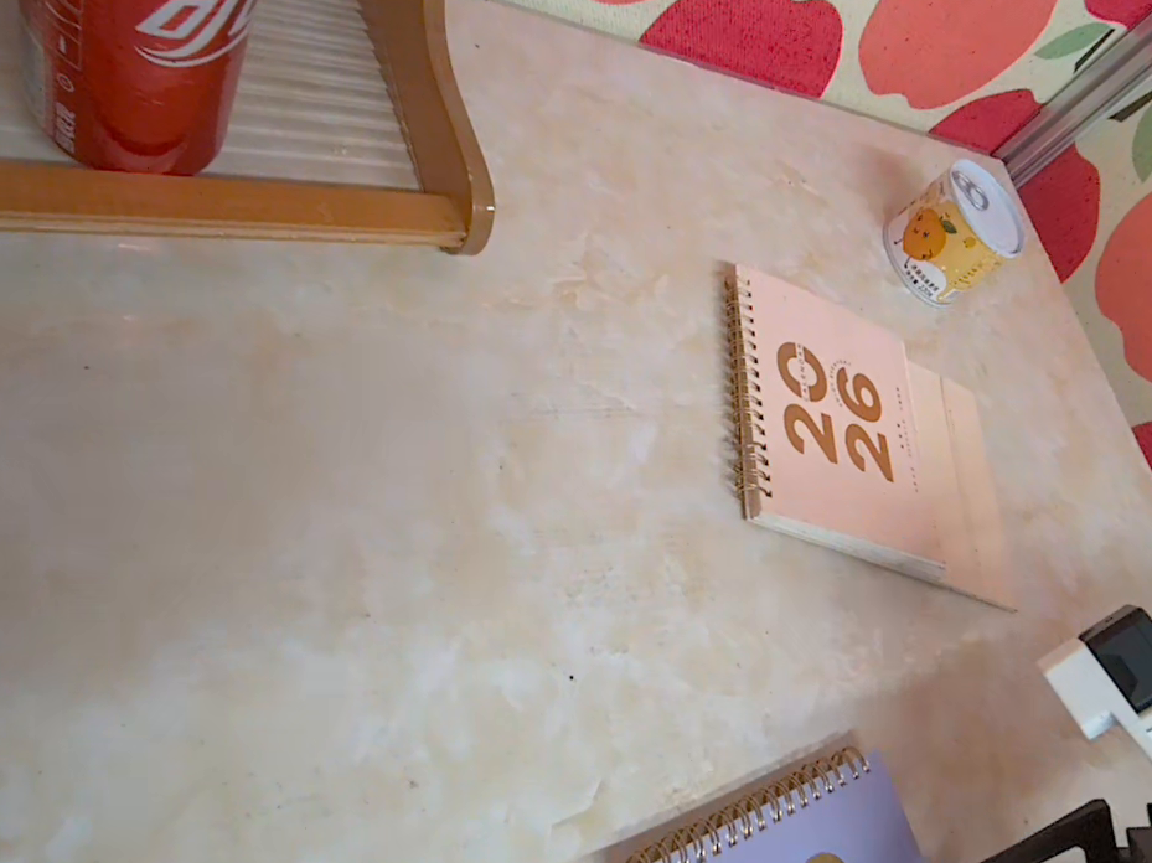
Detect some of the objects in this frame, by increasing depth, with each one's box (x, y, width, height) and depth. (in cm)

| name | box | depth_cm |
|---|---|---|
| pink spiral notebook | [728, 267, 288, 342] | 47.0 |
| small yellow white container | [883, 160, 144, 148] | 56.0 |

